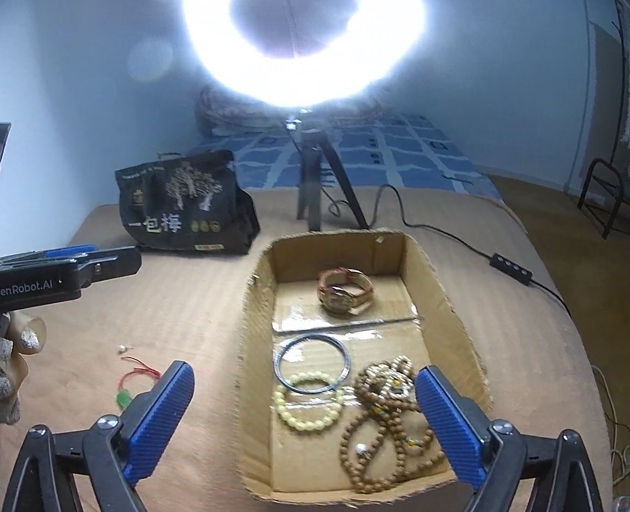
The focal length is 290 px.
Operator: how far away is the tan ribbed bedspread at <189, 313> from the camera in this shot
1) 32 cm 2) 48 cm 3) 70 cm
Robot: 1
Operator: Quick check: how far is the point at <394, 460> from the point at <371, 460>?
Robot: 2 cm.
Operator: How far is the black tripod at <314, 183> from me, looking through this camera?
1) 20 cm 2) 36 cm
Robot: 2
Operator: Is the point at <411, 157> nearer than 30 cm to the camera or not?
1) Yes 2) No
Robot: 2
Operator: Identify the one closer to the camera: the black printed bag at <184, 206> or the open cardboard box at <434, 308>.
1) the black printed bag 2) the open cardboard box
Robot: 2
Operator: Could you tell me how far apart the tan ribbed bedspread at <189, 313> and the black tripod at <314, 183> really are?
1) 11 cm 2) 23 cm
Robot: 2
Operator: Tell me the distance from the viewpoint to the point at <394, 460>.
1) 18 cm 2) 40 cm 3) 12 cm 4) 27 cm
Robot: 1
Operator: The point at <167, 274> or the point at <371, 460>, farther from camera?
1) the point at <167, 274> 2) the point at <371, 460>
Robot: 1
